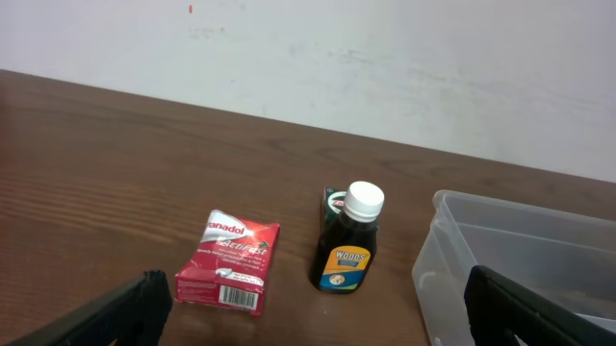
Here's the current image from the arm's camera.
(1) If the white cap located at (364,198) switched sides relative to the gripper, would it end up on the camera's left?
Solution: yes
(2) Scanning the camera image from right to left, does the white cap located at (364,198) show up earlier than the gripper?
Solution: yes
